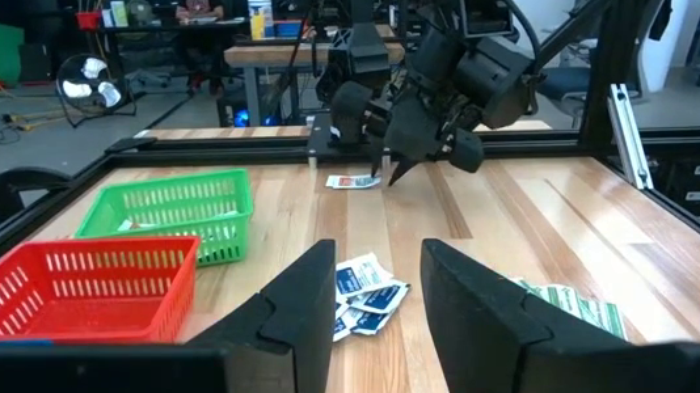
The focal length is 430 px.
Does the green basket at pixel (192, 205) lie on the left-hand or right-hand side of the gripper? Left, I think.
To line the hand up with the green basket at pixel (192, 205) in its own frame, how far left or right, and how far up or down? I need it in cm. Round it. Move 18 cm left and 13 cm down.
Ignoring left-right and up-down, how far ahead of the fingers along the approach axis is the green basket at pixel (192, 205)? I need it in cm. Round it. Still 35 cm.
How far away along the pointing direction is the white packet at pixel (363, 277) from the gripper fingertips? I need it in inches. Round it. 9 in forward.
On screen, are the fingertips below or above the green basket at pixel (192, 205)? The fingertips appear below the green basket at pixel (192, 205) in the frame.
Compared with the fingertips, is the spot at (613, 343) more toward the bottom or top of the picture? The spot at (613, 343) is nearer the bottom of the picture than the fingertips.
